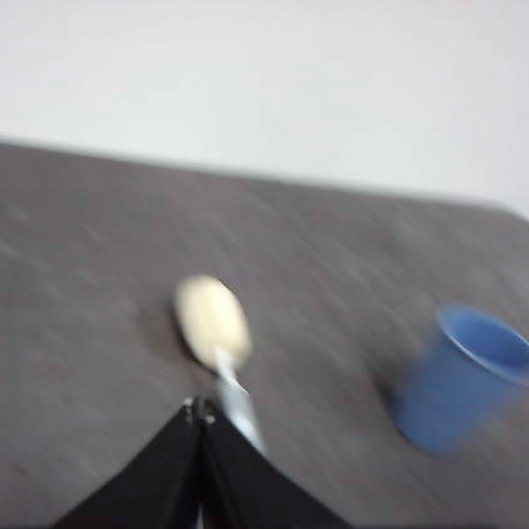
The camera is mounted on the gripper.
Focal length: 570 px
Q: Should you shift left or right to be lined up with the cup located at (467, 376)?
A: right
Q: How far left/right must the TCP travel to sit in line with the brush located at (219, 338)?
A: right 16 millimeters
Q: How far forward is the cup located at (467, 376), measured from the fingertips along where the gripper points?
A: approximately 289 millimeters
Q: 150 millimeters forward along the gripper axis — would that still leave it short of the brush located at (219, 338)?
A: yes
